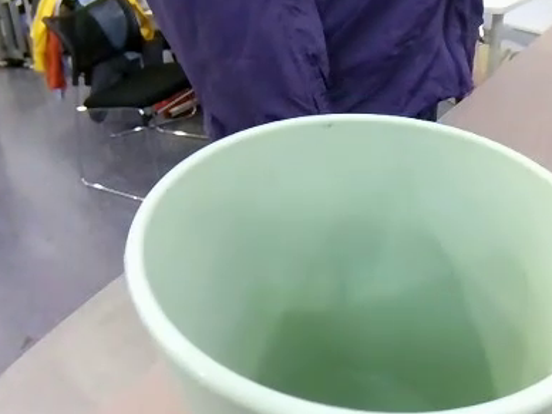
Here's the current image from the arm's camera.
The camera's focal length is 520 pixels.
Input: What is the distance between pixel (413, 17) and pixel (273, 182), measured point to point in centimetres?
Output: 39.9
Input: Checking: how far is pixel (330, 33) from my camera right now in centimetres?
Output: 44.9
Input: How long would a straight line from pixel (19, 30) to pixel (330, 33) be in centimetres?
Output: 369.9
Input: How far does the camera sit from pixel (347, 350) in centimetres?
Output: 14.0
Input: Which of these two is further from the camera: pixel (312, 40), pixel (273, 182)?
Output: pixel (312, 40)
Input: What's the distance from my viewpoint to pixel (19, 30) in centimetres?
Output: 336.1
